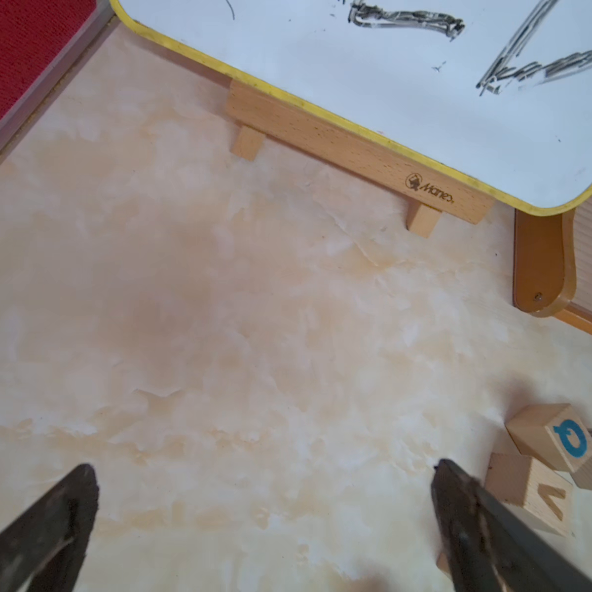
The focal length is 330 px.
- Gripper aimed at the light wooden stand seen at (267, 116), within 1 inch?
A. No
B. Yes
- A.
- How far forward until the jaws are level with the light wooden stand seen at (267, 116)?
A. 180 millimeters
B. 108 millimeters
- A.
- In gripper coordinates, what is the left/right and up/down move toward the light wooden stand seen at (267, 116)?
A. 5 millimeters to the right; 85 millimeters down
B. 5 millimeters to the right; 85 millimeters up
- B.
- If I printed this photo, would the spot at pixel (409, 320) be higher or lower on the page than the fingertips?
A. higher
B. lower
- A.
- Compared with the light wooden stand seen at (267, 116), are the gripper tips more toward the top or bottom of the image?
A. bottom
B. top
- A.
